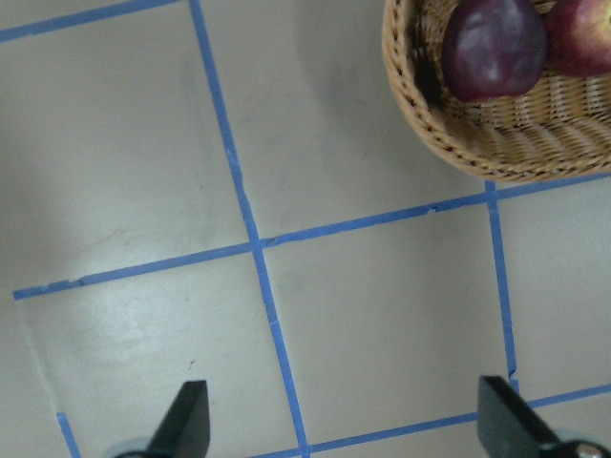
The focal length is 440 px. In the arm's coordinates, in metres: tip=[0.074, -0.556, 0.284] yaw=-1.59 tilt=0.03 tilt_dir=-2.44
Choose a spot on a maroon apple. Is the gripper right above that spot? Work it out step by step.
Maroon apple: at (495, 46)
Where the gripper would land: (314, 249)
Error right in the image ≈ 0.144 m
Error up in the image ≈ 0.172 m
Image right, in the arm's axes = (cos(yaw), sin(yaw)) = (cos(-1.59), sin(-1.59)) = (-0.019, -1.000)
Image up, in the arm's axes = (-sin(yaw), cos(yaw)) = (1.000, -0.019)
Move = error right × image right + error up × image up = 0.144 × (-0.019, -1.000) + 0.172 × (1.000, -0.019) = (0.169, -0.147) m
Goal = tip + move = (0.074, -0.556) + (0.169, -0.147) = (0.243, -0.703) m
Distance to move = √(0.169² + (-0.147)²) = 0.224 m
Lined up (within 0.02 m)? 0.224 ≥ 0.02, so no
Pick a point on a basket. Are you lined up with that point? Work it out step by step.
Basket: at (459, 143)
Where the gripper would land: (314, 249)
Error right in the image ≈ 0.117 m
Error up in the image ≈ 0.096 m
Image right, in the arm's axes = (cos(yaw), sin(yaw)) = (cos(-1.59), sin(-1.59)) = (-0.019, -1.000)
Image up, in the arm's axes = (-sin(yaw), cos(yaw)) = (1.000, -0.019)
Move = error right × image right + error up × image up = 0.117 × (-0.019, -1.000) + 0.096 × (1.000, -0.019) = (0.094, -0.119) m
Goal = tip + move = (0.074, -0.556) + (0.094, -0.119) = (0.168, -0.675) m
Distance to move = √(0.094² + (-0.119)²) = 0.152 m
Lined up (within 0.02 m)? 0.152 ≥ 0.02, so no
